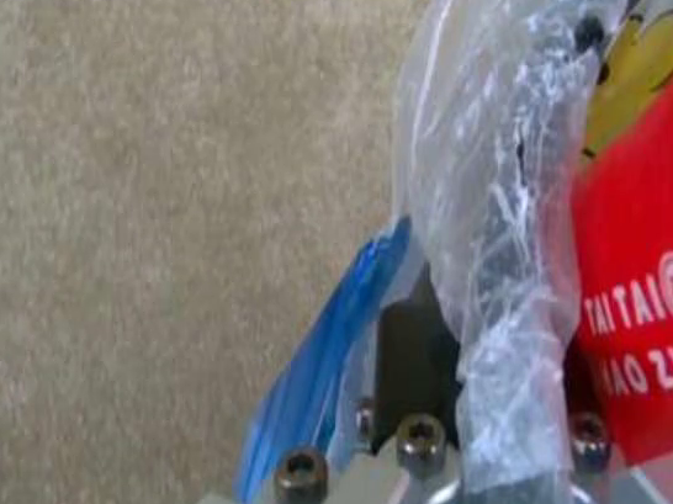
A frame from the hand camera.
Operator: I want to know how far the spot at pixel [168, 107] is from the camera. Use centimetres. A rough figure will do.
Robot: ~54 centimetres
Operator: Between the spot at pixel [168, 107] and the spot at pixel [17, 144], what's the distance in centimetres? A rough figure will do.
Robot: ~11 centimetres
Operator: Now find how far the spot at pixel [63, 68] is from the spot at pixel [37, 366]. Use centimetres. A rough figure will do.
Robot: ~19 centimetres
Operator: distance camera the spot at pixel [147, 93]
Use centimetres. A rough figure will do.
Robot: ~53 centimetres
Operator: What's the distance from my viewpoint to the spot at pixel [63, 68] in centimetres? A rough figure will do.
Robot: ~52 centimetres
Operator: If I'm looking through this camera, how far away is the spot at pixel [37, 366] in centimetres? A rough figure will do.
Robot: ~44 centimetres
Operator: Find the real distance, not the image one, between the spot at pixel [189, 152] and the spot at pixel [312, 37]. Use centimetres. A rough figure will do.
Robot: ~16 centimetres
